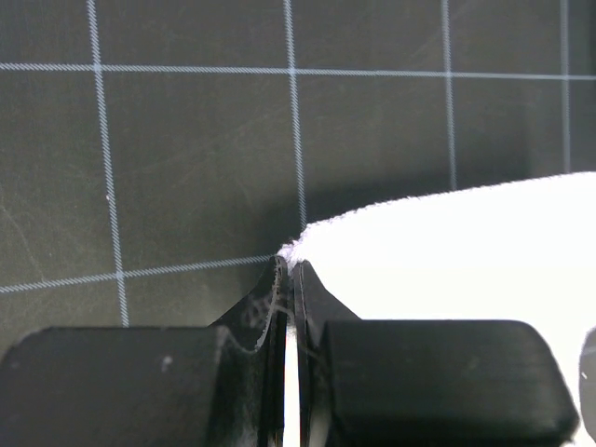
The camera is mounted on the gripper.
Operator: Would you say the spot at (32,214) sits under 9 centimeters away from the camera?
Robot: Nope.
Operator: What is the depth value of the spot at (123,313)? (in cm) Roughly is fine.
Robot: 20 centimeters.
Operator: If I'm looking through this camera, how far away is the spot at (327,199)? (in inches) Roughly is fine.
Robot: 9 inches.
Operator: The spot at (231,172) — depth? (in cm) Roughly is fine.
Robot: 21 centimeters.
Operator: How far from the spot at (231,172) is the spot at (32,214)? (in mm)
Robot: 102 millimeters.
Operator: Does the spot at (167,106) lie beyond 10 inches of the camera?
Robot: Nope.
